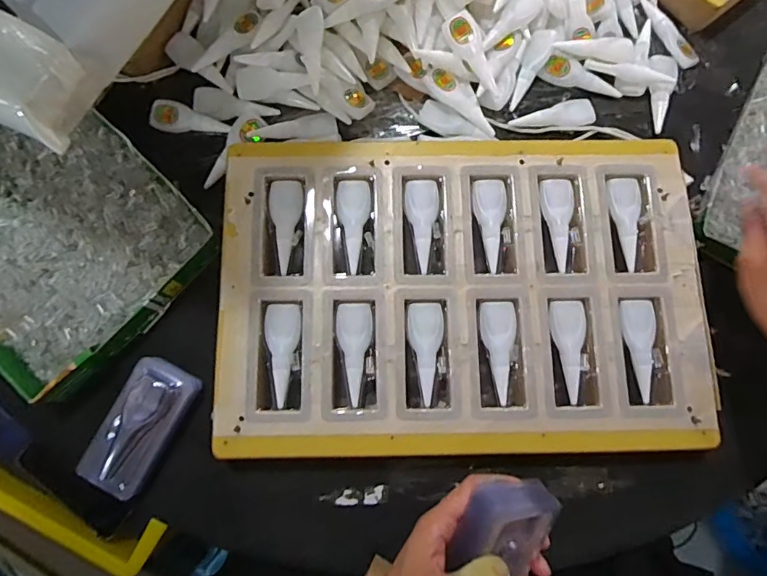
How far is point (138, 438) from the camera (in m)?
0.407
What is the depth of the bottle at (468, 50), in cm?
47.3
